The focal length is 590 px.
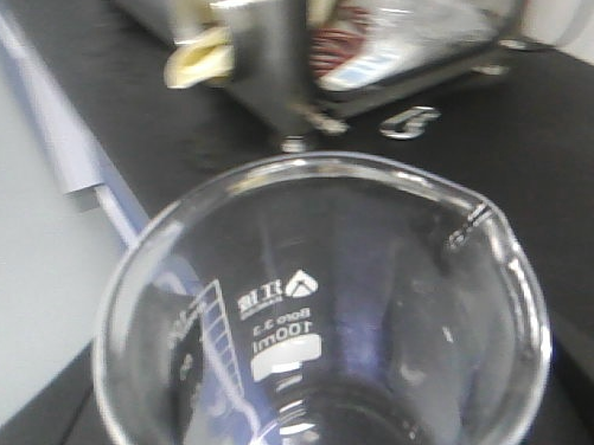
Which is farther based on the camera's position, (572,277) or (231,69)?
(231,69)

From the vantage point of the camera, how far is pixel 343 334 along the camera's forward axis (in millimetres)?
123

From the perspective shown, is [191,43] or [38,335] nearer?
[191,43]

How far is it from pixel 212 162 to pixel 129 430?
2.152ft

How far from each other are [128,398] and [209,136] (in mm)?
701

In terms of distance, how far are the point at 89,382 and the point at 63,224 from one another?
73.23 inches

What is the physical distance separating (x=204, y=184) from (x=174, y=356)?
31mm

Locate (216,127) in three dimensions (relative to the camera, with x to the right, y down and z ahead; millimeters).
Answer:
(-107, -127, 784)

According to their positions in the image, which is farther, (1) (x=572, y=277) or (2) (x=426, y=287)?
(1) (x=572, y=277)

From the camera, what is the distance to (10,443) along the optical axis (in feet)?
0.254

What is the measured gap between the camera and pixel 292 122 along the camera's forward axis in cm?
70.3

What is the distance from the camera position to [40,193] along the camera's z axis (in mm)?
1935

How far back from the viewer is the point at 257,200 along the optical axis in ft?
0.365

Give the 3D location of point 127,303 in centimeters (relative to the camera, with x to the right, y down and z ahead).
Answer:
(-2.6, 1.3, 9.5)

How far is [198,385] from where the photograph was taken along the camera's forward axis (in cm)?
10.7

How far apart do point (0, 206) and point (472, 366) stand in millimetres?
2015

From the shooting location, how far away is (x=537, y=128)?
0.790 metres

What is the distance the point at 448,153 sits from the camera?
745 mm

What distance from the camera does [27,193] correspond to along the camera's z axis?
1.934 meters

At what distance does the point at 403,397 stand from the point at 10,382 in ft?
4.917

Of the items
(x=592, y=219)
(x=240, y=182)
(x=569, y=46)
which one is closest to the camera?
(x=240, y=182)

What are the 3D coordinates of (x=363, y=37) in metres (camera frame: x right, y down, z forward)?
(0.091, -0.256, 0.793)

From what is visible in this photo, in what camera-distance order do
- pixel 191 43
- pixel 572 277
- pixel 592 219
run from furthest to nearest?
1. pixel 191 43
2. pixel 592 219
3. pixel 572 277
